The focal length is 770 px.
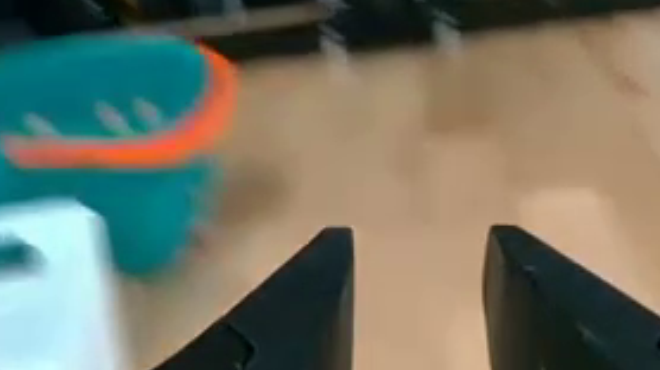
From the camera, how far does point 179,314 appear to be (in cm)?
41.0

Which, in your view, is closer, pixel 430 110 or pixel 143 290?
pixel 143 290

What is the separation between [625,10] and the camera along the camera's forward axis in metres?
0.710

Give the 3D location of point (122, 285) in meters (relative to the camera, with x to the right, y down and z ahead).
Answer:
(-0.117, 0.056, 0.442)

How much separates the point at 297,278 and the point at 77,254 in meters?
0.292

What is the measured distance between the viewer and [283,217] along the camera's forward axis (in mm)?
479

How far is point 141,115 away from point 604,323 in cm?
48.1

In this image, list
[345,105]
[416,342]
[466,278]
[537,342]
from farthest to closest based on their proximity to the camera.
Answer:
[345,105] → [466,278] → [416,342] → [537,342]

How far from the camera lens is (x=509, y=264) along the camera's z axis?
0.303ft

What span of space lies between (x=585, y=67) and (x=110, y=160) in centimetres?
39.6

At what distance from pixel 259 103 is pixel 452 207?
0.822 feet

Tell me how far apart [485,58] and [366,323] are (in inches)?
14.11

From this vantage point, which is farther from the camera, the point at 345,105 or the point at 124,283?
the point at 345,105

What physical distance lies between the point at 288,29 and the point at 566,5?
0.904ft

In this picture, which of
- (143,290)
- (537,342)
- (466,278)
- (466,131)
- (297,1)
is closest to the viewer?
(537,342)

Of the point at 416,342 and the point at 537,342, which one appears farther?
the point at 416,342

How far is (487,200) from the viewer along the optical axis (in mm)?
456

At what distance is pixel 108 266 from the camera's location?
0.434m

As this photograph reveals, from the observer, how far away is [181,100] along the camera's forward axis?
0.496 metres

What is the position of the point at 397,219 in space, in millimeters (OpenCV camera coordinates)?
(40, 20, 454)

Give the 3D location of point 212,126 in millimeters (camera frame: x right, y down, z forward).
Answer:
(-63, -32, 418)

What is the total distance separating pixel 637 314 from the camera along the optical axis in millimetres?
77

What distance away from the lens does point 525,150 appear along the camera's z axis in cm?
50.1
